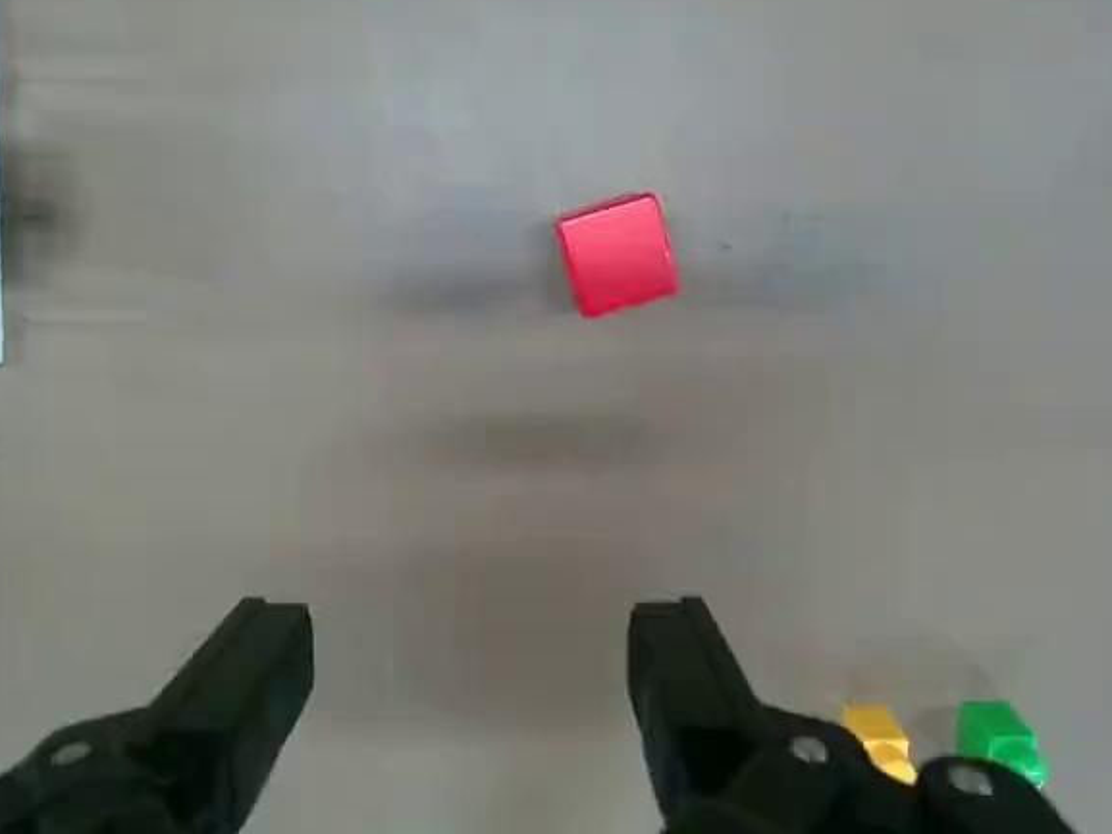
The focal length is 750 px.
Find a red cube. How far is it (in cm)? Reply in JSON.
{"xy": [617, 245], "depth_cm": 34.8}
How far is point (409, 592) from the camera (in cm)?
51.3
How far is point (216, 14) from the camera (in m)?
0.43
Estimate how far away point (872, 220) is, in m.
0.45
